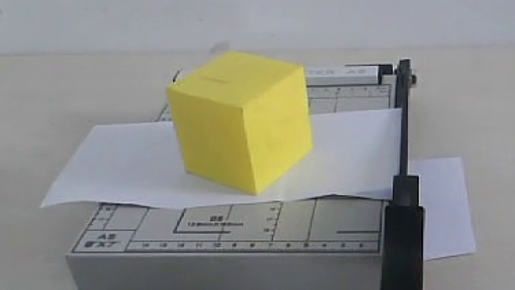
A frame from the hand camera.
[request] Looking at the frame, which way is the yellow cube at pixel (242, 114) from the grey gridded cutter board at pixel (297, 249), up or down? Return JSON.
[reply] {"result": "up"}
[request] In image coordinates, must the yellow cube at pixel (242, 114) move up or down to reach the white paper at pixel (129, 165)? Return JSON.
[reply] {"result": "down"}
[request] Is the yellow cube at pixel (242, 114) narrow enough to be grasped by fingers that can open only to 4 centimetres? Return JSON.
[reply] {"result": false}
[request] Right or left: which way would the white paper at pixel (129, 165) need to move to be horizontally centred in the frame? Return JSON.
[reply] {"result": "right"}
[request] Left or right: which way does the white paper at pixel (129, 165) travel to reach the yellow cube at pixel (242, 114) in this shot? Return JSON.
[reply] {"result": "right"}
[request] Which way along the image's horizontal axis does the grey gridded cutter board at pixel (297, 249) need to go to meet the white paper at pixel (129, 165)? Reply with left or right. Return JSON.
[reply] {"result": "left"}
